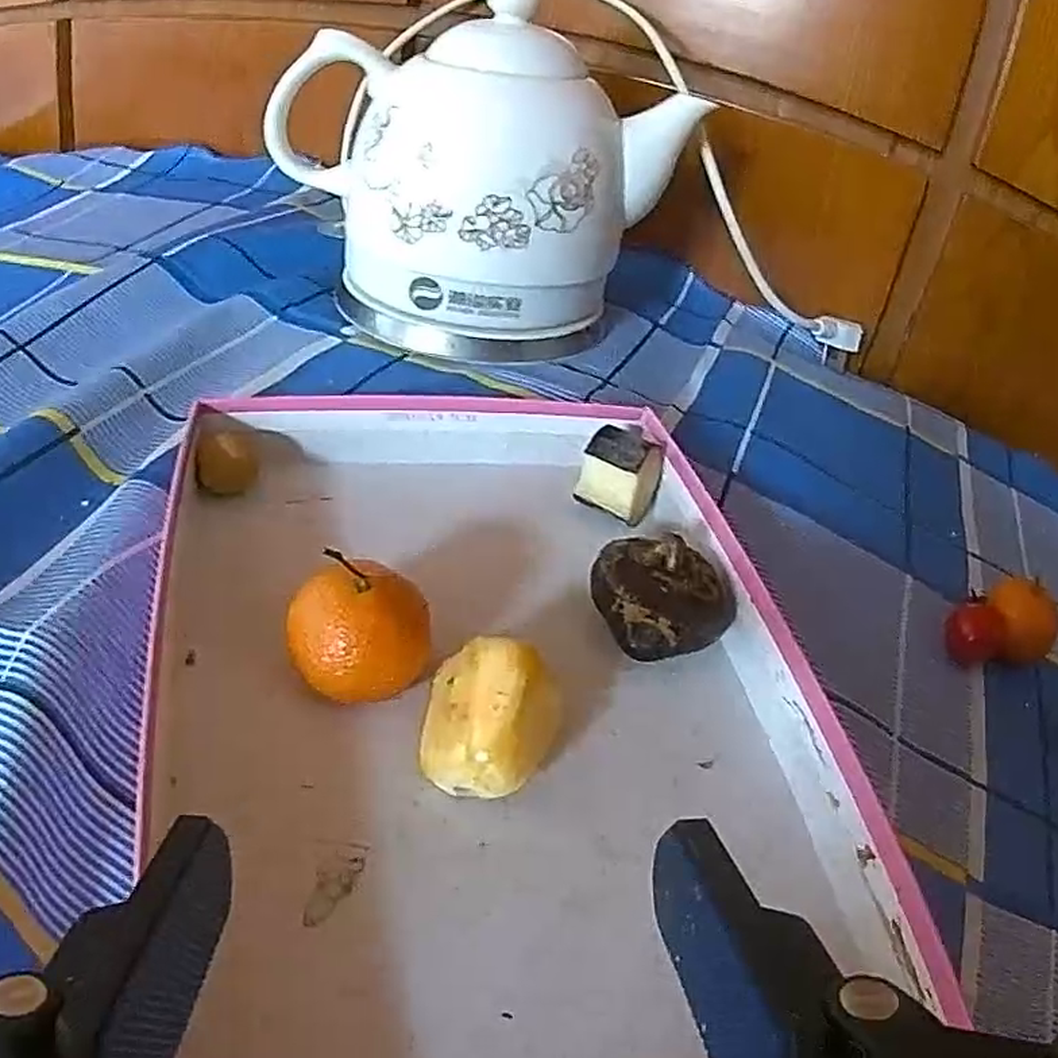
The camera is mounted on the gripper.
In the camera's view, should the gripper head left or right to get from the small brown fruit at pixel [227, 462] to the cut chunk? right
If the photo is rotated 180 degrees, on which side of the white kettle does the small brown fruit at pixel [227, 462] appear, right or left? right
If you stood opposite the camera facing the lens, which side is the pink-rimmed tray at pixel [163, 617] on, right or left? right
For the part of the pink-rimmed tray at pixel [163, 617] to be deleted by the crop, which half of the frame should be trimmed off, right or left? left
